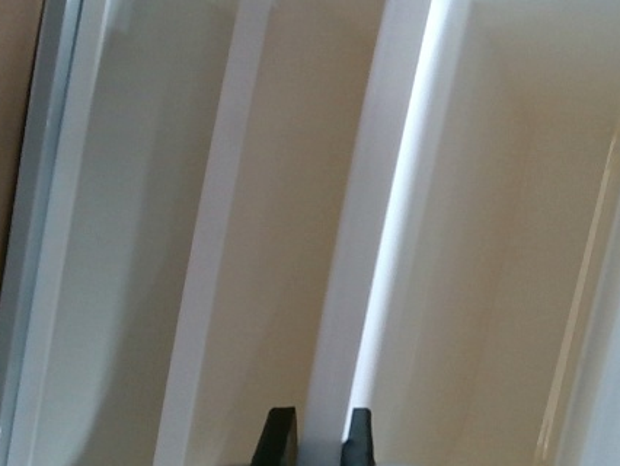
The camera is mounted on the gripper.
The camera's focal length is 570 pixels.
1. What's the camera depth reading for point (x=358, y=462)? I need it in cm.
The camera is 12.8 cm from point (x=358, y=462).
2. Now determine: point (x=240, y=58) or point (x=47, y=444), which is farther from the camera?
Point (x=47, y=444) is the more distant one.
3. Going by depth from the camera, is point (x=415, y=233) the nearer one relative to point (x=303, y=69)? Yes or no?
Yes.
